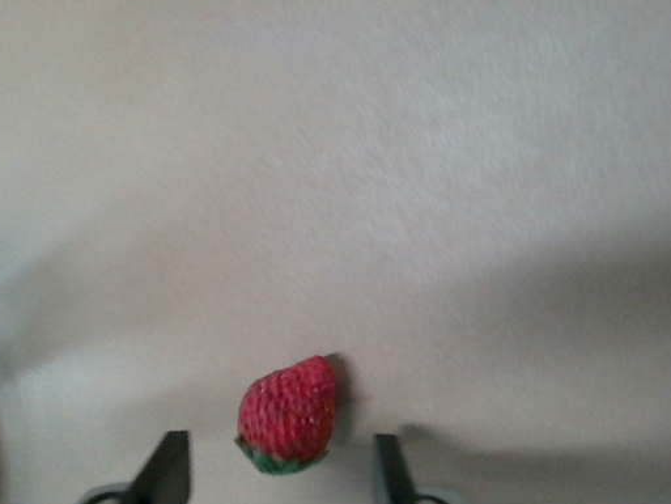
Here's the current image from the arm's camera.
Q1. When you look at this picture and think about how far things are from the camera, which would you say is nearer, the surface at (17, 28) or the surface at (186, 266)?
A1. The surface at (186, 266)

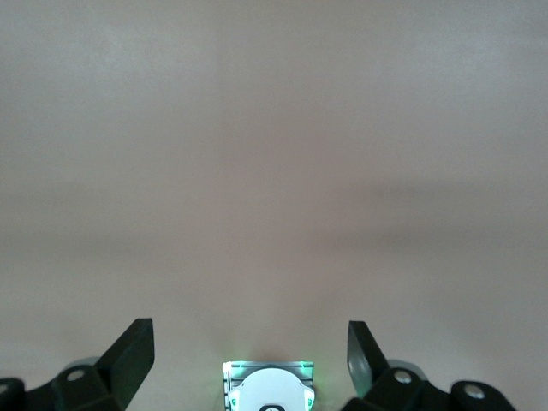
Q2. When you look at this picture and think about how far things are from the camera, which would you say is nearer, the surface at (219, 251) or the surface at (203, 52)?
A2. The surface at (203, 52)

